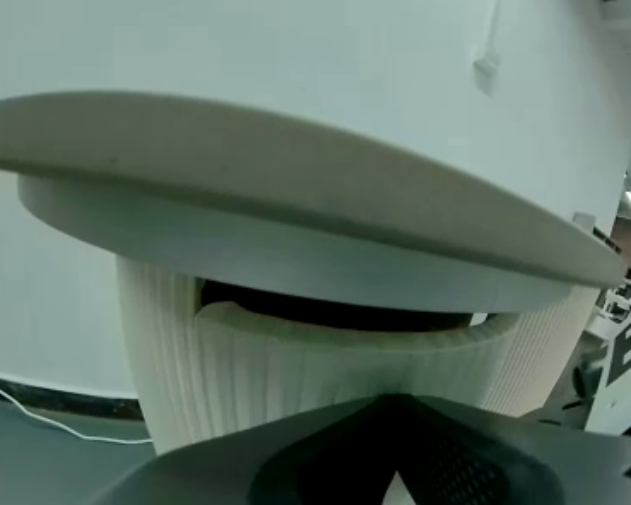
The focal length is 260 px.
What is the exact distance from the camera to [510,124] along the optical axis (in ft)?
2.440

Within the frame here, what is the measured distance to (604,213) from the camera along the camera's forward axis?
1.122 meters

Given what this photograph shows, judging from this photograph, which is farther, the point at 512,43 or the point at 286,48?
the point at 512,43

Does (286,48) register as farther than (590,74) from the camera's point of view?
No

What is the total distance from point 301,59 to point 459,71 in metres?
0.498

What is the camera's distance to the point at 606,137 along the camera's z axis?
924 millimetres

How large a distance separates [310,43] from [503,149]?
2.483 ft

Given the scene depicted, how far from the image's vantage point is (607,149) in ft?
3.144

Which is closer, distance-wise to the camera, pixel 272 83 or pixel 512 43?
pixel 272 83

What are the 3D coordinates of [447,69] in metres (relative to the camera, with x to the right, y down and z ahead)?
(0.370, -0.585, 0.643)

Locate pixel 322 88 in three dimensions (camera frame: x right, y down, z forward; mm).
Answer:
(-1, -410, 603)

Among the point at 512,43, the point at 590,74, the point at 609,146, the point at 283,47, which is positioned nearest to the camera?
the point at 283,47

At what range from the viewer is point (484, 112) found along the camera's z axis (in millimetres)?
707

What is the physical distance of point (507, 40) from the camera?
0.638 metres

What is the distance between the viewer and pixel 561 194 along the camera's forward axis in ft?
3.025

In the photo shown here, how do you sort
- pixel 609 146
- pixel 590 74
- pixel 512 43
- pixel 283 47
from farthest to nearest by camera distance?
1. pixel 609 146
2. pixel 590 74
3. pixel 512 43
4. pixel 283 47

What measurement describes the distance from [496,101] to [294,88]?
704 millimetres

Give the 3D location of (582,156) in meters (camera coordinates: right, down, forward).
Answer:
(1.419, -0.586, 0.900)

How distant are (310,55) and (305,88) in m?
0.086

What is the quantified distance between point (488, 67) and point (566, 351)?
959mm

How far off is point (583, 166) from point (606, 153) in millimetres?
420

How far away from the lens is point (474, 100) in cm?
68.7

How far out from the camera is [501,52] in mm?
651
